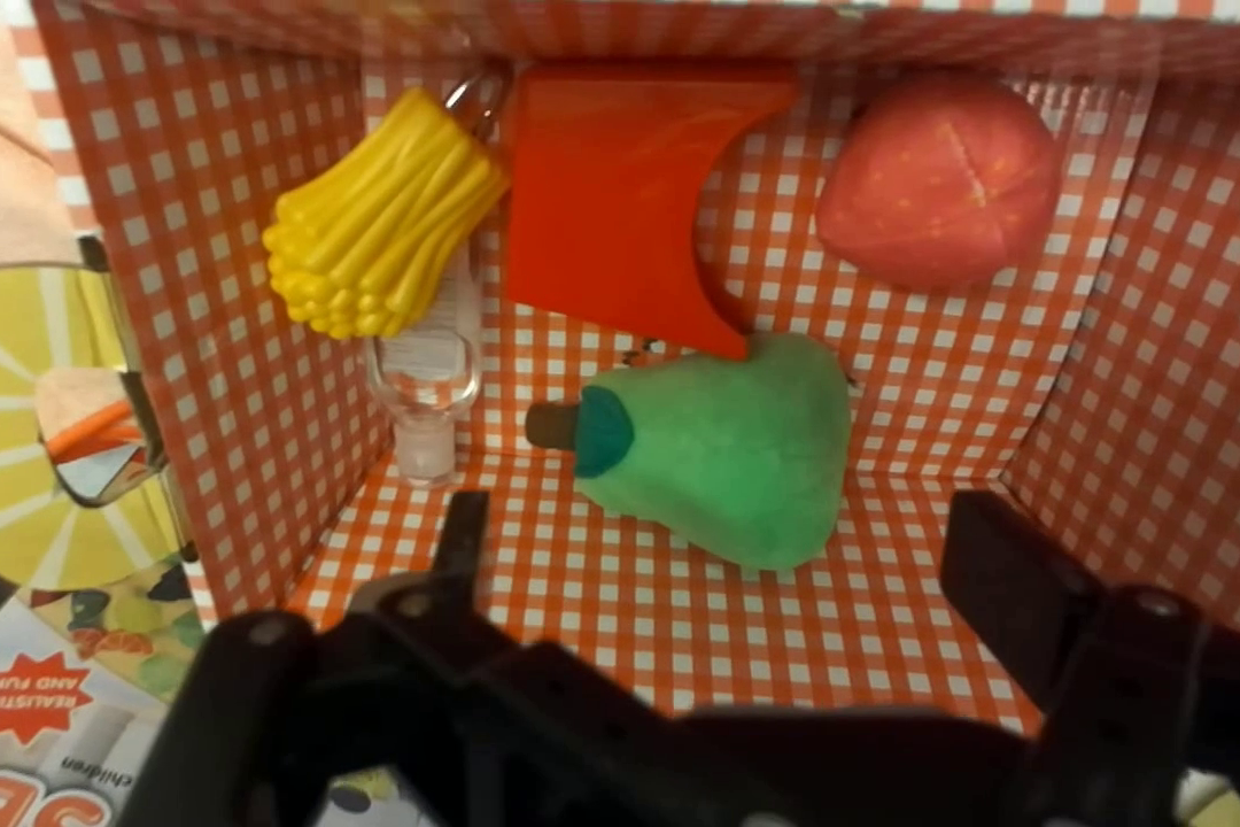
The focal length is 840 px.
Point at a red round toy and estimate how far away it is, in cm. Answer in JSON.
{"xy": [936, 208], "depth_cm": 19.0}
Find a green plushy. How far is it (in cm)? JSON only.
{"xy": [711, 434], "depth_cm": 22.6}
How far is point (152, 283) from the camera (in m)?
0.176
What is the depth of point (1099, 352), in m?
0.242
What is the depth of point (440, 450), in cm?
27.6
